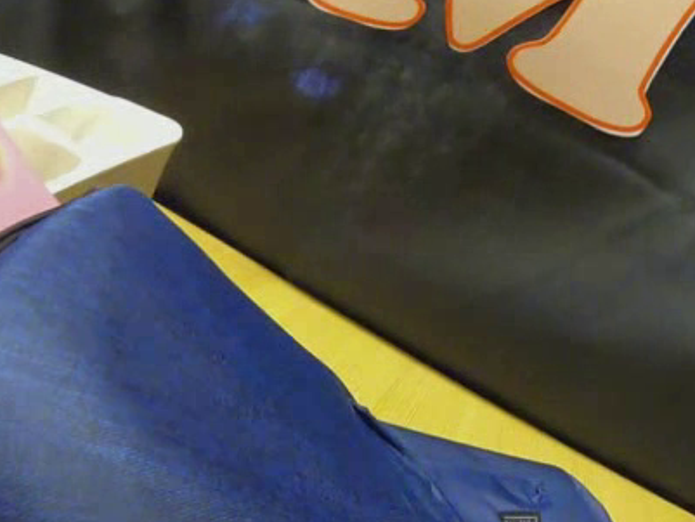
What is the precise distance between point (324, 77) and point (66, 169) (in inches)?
13.67

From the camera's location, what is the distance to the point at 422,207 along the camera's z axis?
22.60 inches

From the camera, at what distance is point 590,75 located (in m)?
0.474

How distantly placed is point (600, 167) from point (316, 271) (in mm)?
335

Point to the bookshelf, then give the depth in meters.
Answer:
(78, 134), 0.353 meters

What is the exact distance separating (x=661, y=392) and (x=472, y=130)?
380mm

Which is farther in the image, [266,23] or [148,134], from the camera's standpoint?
[266,23]

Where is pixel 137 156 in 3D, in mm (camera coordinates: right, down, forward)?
(-132, -78, 327)

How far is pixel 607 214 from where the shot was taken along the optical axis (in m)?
0.503

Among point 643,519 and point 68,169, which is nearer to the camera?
point 68,169

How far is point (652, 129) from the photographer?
0.466 metres

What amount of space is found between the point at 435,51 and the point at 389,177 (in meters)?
0.160

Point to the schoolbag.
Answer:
[182, 472]

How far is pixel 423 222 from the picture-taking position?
0.578 metres

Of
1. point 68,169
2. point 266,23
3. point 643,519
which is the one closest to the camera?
point 68,169

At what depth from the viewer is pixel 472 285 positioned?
1.883ft

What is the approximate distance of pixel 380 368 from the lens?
570 mm

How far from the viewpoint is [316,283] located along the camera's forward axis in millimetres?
643

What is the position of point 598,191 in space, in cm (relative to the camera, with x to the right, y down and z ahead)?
(24.0, -8.6, 50.1)
